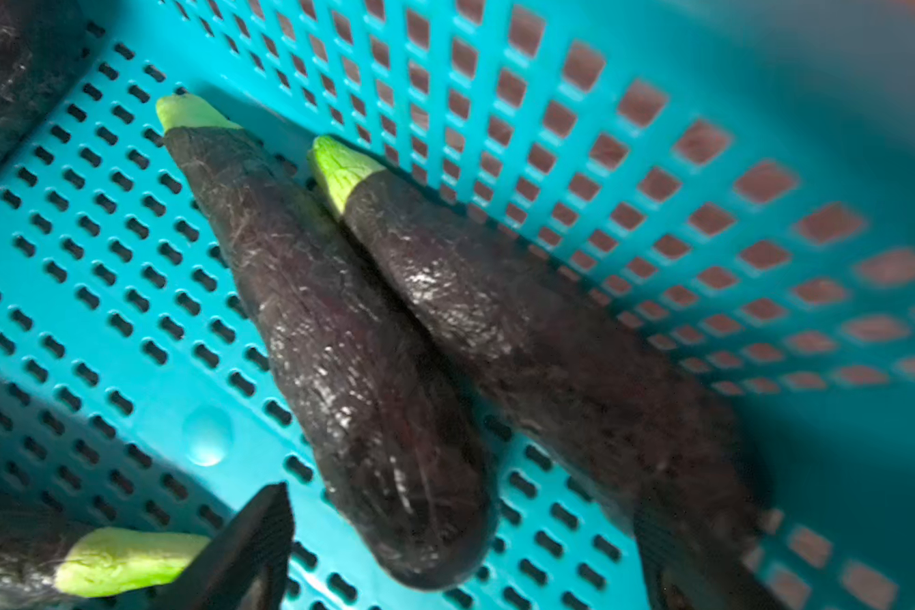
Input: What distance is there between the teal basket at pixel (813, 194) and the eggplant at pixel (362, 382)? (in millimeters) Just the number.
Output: 101
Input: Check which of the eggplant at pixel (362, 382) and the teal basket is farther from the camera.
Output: eggplant
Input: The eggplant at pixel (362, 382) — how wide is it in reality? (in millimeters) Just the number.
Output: 37
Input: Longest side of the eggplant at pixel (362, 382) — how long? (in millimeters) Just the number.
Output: 136
